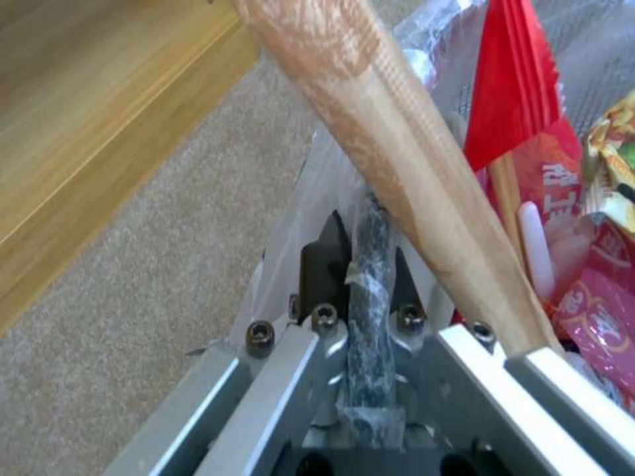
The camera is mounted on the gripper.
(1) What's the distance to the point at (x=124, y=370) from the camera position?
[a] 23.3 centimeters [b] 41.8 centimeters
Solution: [b]
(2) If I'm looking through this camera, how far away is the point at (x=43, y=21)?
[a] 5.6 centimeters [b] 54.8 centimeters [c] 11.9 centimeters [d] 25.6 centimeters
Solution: [b]
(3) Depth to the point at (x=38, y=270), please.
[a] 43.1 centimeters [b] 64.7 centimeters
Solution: [a]
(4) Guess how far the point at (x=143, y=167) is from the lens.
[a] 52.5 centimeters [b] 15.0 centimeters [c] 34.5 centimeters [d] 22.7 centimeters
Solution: [a]
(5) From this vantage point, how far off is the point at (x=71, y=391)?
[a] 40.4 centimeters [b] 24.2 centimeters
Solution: [a]
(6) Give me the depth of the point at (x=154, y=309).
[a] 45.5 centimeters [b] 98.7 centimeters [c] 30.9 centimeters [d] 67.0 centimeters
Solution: [a]
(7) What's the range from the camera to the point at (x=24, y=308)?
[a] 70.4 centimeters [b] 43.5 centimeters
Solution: [b]
